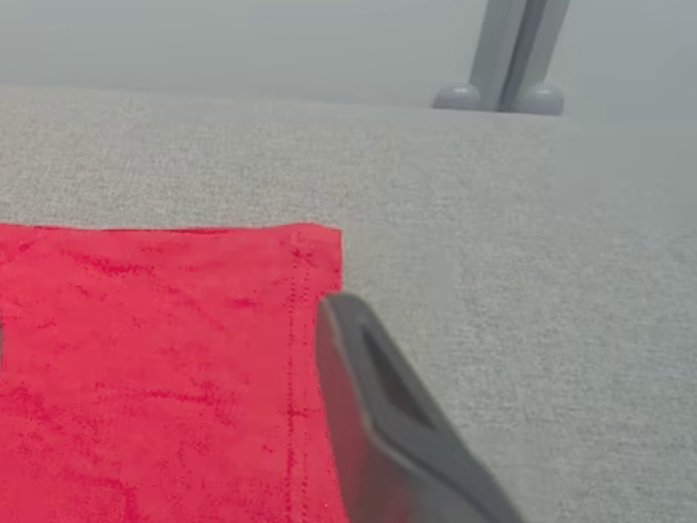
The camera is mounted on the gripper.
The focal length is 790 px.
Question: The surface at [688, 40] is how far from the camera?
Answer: Roughly 720 millimetres.

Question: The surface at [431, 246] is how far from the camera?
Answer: Roughly 329 millimetres.

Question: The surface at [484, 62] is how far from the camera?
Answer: Roughly 725 millimetres.

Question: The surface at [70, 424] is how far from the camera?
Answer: Roughly 226 millimetres.

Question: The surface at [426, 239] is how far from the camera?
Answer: Roughly 333 millimetres.

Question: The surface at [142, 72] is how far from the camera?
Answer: Roughly 708 millimetres.

